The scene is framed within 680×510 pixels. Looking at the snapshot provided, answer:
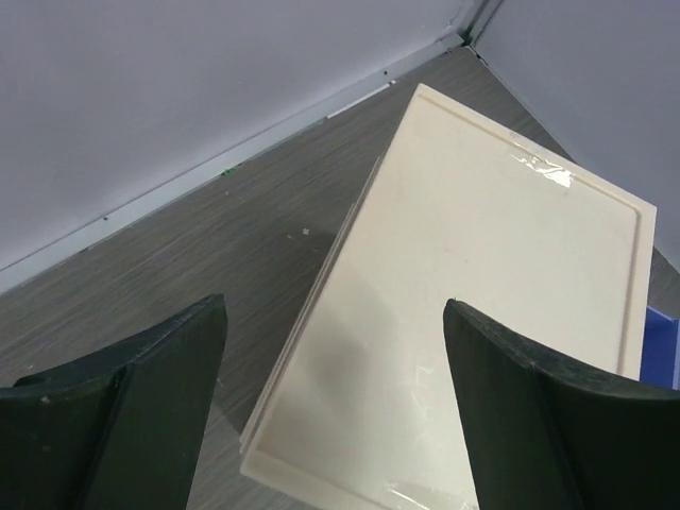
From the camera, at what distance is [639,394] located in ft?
0.20

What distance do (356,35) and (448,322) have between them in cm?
44.4

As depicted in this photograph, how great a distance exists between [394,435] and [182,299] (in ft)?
0.96

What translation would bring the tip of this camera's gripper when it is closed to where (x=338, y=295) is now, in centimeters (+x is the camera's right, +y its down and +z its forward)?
(0.1, 0.1, 4.2)

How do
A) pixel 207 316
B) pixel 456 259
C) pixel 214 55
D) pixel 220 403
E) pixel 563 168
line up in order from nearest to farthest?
pixel 207 316, pixel 456 259, pixel 563 168, pixel 214 55, pixel 220 403

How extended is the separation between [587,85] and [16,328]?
2.442 feet

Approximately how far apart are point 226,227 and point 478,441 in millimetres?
375

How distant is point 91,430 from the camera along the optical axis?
0.07 meters

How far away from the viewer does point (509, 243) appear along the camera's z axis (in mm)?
225

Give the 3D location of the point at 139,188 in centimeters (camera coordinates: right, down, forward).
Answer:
(-21.0, -7.1, 43.3)

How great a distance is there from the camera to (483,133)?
249 mm

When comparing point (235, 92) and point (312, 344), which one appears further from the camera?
point (235, 92)

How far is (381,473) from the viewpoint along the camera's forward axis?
0.17 m

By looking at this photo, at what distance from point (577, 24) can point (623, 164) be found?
20.8 cm

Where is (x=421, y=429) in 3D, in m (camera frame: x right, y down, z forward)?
(0.035, 0.075, 0.180)

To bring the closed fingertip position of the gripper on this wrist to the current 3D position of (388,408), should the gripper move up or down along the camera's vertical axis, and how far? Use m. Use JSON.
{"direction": "down", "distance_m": 0.049}

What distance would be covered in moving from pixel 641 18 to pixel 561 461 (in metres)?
0.63

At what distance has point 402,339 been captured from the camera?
0.19 meters

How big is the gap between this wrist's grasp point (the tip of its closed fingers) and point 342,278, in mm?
46

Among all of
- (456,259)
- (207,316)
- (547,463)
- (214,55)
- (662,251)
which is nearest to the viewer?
(547,463)

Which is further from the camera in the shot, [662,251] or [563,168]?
[662,251]

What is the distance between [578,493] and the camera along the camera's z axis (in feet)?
0.23

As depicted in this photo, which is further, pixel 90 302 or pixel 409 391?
pixel 90 302

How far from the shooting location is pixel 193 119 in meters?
0.41

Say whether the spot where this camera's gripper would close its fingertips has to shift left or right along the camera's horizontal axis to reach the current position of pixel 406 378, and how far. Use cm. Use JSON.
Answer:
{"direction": "right", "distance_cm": 3.2}

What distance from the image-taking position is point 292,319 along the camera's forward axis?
425 mm

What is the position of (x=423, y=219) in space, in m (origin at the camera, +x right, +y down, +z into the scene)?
(0.043, -0.019, 0.218)
